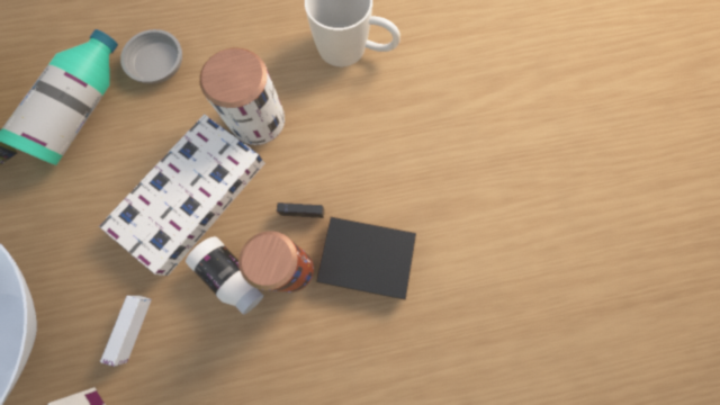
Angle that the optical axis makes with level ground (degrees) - 76°
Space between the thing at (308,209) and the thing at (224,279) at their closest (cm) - 7 cm
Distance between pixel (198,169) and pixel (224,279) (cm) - 14 cm
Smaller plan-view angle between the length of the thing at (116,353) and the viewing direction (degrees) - 14°
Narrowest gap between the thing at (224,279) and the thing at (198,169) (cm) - 2 cm
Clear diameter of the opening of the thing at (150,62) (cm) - 7 cm
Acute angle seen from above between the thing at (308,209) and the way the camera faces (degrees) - 87°
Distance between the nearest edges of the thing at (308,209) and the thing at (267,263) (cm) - 4 cm
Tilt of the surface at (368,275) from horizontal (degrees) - 0°
